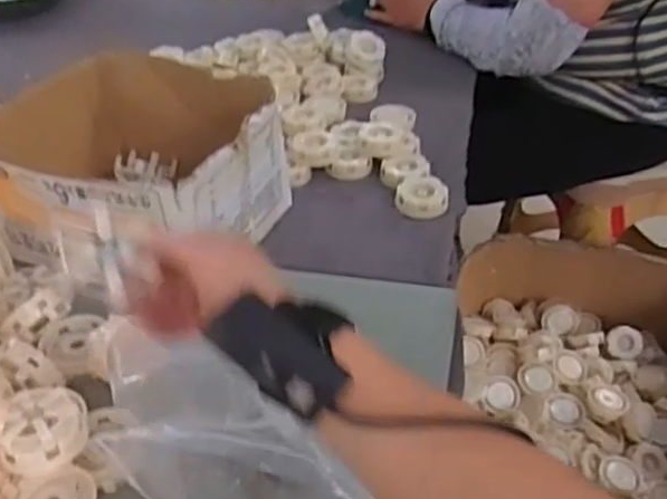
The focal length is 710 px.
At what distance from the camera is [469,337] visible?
1292 mm

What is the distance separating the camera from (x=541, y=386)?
1193 mm

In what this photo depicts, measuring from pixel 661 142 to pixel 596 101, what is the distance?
15.9 centimetres

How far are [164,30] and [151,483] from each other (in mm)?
1215

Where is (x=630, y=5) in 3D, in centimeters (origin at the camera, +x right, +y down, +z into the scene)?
(45.1, -37.0, 112.0)

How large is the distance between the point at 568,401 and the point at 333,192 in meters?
0.563

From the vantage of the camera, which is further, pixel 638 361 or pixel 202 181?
pixel 638 361

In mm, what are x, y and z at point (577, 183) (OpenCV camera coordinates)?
(453, -121, 1349)

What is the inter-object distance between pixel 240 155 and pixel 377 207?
0.215m

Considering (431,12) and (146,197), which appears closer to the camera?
(146,197)

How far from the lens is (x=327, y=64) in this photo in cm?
119.5

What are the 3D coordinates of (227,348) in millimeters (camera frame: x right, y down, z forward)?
(-50, 47, 329)

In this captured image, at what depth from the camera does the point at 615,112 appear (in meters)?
1.179

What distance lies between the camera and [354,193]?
901mm

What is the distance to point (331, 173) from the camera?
0.935m

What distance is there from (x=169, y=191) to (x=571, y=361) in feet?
2.770

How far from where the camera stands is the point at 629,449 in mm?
1111

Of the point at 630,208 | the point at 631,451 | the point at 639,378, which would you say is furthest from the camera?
the point at 630,208

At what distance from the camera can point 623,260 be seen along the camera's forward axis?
1276 millimetres

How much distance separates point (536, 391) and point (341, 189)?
1.741 feet

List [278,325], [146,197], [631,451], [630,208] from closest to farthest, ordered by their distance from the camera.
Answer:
1. [278,325]
2. [146,197]
3. [631,451]
4. [630,208]

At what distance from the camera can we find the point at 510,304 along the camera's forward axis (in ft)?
4.573

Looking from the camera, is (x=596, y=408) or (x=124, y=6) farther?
(x=124, y=6)
